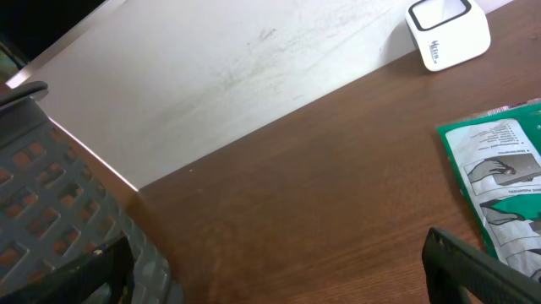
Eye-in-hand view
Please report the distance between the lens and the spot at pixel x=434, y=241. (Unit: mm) 82 mm
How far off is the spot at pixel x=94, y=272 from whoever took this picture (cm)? 7.6 cm
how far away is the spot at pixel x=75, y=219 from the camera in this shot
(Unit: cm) 26.5 cm
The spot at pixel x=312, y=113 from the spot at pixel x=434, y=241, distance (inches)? 19.5 in
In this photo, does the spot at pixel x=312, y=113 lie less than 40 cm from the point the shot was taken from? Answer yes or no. No
